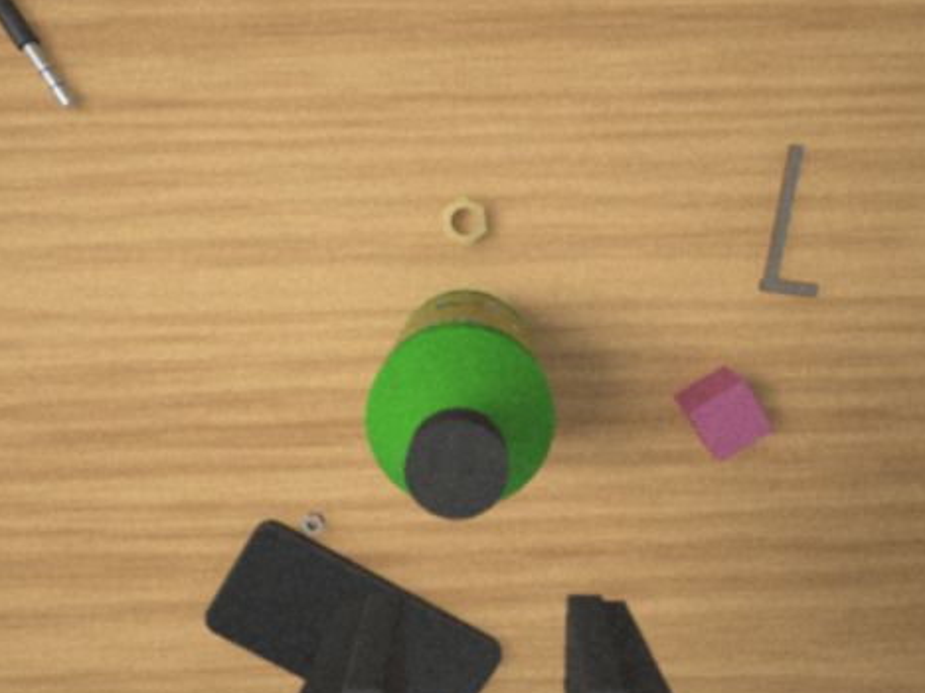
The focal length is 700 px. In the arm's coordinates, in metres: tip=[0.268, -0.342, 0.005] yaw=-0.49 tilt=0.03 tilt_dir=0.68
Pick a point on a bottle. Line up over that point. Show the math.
Bottle: at (461, 399)
Spot straight below the gripper: (482, 470)
Error right in the image ≈ -0.007 m
Error up in the image ≈ 0.015 m
Image right, in the arm's axes = (cos(yaw), sin(yaw)) = (cos(-0.49), sin(-0.49)) = (0.882, -0.471)
Image up, in the arm's axes = (-sin(yaw), cos(yaw)) = (0.471, 0.882)
Move = error right * image right + error up * image up = -0.007 * (0.882, -0.471) + 0.015 * (0.471, 0.882) = (0.001, 0.017) m
Goal = tip + move = (0.268, -0.342) + (0.001, 0.017) = (0.269, -0.325) m
Distance to move = sqrt(0.001^2 + 0.017^2) = 0.017 m
Lined up before moving (within 0.02 m)? 0.017 < 0.02, so yes
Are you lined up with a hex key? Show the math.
Hex key: at (779, 233)
Spot straight below the gripper: (482, 470)
Error right in the image ≈ 0.139 m
Error up in the image ≈ 0.060 m
Image right, in the arm's axes = (cos(yaw), sin(yaw)) = (cos(-0.49), sin(-0.49)) = (0.882, -0.471)
Image up, in the arm's axes = (-sin(yaw), cos(yaw)) = (0.471, 0.882)
Move = error right * image right + error up * image up = 0.139 * (0.882, -0.471) + 0.060 * (0.471, 0.882) = (0.151, -0.013) m
Goal = tip + move = (0.268, -0.342) + (0.151, -0.013) = (0.419, -0.355) m
Distance to move = sqrt(0.151^2 + (-0.013)^2) = 0.152 m
Lined up (within 0.02 m)? 0.152 >= 0.02, so no
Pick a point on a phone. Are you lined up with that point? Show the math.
Phone: at (303, 601)
Spot straight below the gripper: (482, 470)
Error right in the image ≈ -0.091 m
Error up in the image ≈ -0.128 m
Image right, in the arm's axes = (cos(yaw), sin(yaw)) = (cos(-0.49), sin(-0.49)) = (0.882, -0.471)
Image up, in the arm's axes = (-sin(yaw), cos(yaw)) = (0.471, 0.882)
Move = error right * image right + error up * image up = -0.091 * (0.882, -0.471) + (-0.128) * (0.471, 0.882) = (-0.141, -0.070) m
Goal = tip + move = (0.268, -0.342) + (-0.141, -0.070) = (0.127, -0.412) m
Distance to move = sqrt((-0.141)^2 + (-0.070)^2) = 0.157 m
Lined up (within 0.02 m)? 0.157 >= 0.02, so no
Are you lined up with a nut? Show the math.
Nut: at (463, 235)
Spot straight below the gripper: (482, 470)
Error right in the image ≈ -0.009 m
Error up in the image ≈ 0.059 m
Image right, in the arm's axes = (cos(yaw), sin(yaw)) = (cos(-0.49), sin(-0.49)) = (0.882, -0.471)
Image up, in the arm's axes = (-sin(yaw), cos(yaw)) = (0.471, 0.882)
Move = error right * image right + error up * image up = -0.009 * (0.882, -0.471) + 0.059 * (0.471, 0.882) = (0.020, 0.056) m
Goal = tip + move = (0.268, -0.342) + (0.020, 0.056) = (0.288, -0.286) m
Distance to move = sqrt(0.020^2 + 0.056^2) = 0.059 m
Lined up (within 0.02 m)? 0.059 >= 0.02, so no
